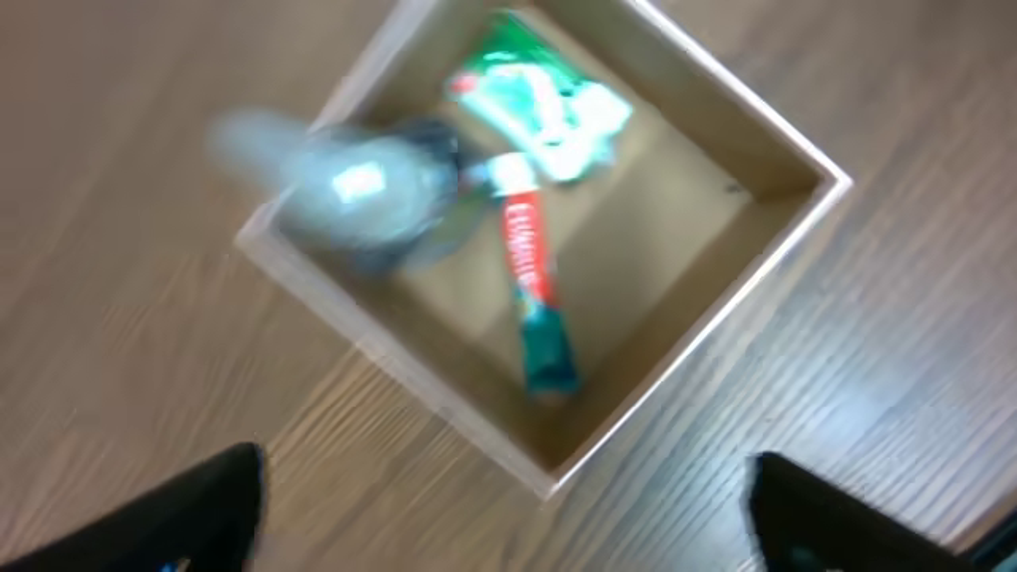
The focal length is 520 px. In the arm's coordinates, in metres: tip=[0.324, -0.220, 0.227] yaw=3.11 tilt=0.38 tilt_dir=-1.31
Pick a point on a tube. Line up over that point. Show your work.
Tube: at (529, 294)
Going straight down, the gripper lands at: (549, 308)
Gap right in the picture ≈ -0.011 m
Gap up in the picture ≈ 0.009 m
Picture right, in the arm's axes = (cos(yaw), sin(yaw)) = (cos(3.11), sin(3.11)) = (-1.000, 0.032)
Picture up, in the arm's axes = (-sin(yaw), cos(yaw)) = (-0.032, -1.000)
Move = gap right × picture right + gap up × picture up = -0.011 × (-1.000, 0.032) + 0.009 × (-0.032, -1.000) = (0.011, -0.009) m
New position = tip + move = (0.324, -0.220) + (0.011, -0.009) = (0.335, -0.229) m
Distance to move = √(0.011² + (-0.009)²) = 0.014 m
Already lined up (within 0.02 m)? 0.014 < 0.02, so yes
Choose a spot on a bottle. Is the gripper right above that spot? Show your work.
Bottle: at (366, 191)
Going straight down, the gripper lands at: (549, 308)
Gap right in the picture ≈ -0.054 m
Gap up in the picture ≈ 0.057 m
Picture right, in the arm's axes = (cos(yaw), sin(yaw)) = (cos(3.11), sin(3.11)) = (-1.000, 0.032)
Picture up, in the arm's axes = (-sin(yaw), cos(yaw)) = (-0.032, -1.000)
Move = gap right × picture right + gap up × picture up = -0.054 × (-1.000, 0.032) + 0.057 × (-0.032, -1.000) = (0.052, -0.059) m
New position = tip + move = (0.324, -0.220) + (0.052, -0.059) = (0.376, -0.279) m
Distance to move = √(0.052² + (-0.059)²) = 0.079 m
Lined up (within 0.02 m)? 0.079 ≥ 0.02, so no
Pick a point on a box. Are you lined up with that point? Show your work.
Box: at (701, 326)
Going straight down, the gripper lands at: (549, 308)
Gap right in the picture ≈ 0.069 m
Gap up in the picture ≈ 0.006 m, after correcting for the viewing angle (in raw pixels, the point is below the landing spot)
Picture right, in the arm's axes = (cos(yaw), sin(yaw)) = (cos(3.11), sin(3.11)) = (-1.000, 0.032)
Picture up, in the arm's axes = (-sin(yaw), cos(yaw)) = (-0.032, -1.000)
Move = gap right × picture right + gap up × picture up = 0.069 × (-1.000, 0.032) + 0.006 × (-0.032, -1.000) = (-0.069, -0.004) m
New position = tip + move = (0.324, -0.220) + (-0.069, -0.004) = (0.255, -0.224) m
Distance to move = √((-0.069)² + (-0.004)²) = 0.069 m
Lined up (within 0.02 m)? 0.069 ≥ 0.02, so no
